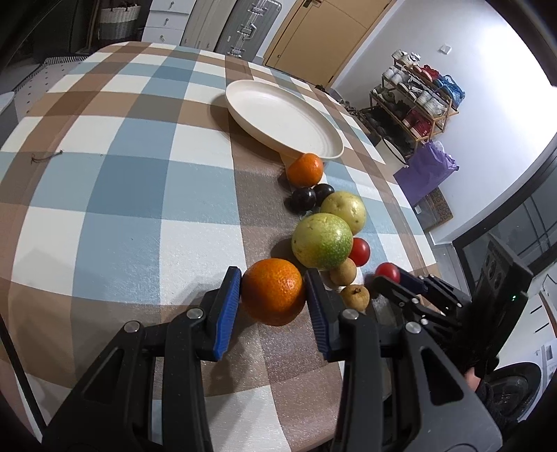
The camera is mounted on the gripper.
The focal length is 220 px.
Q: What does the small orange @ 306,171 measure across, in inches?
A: About 1.8 inches across.
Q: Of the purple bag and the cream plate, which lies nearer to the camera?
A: Should be the cream plate.
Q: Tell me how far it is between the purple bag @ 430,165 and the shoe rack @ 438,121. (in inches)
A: Looks like 18.2 inches.
